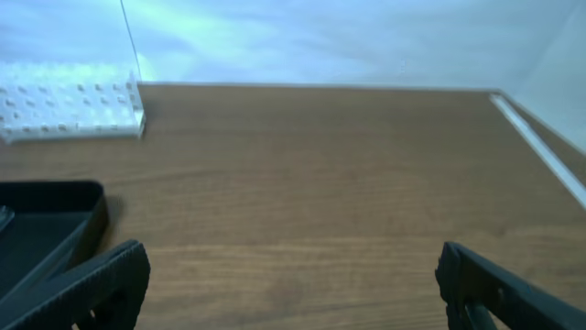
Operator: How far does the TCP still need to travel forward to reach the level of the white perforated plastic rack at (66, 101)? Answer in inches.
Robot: 11.5
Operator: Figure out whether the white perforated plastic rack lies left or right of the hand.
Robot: left
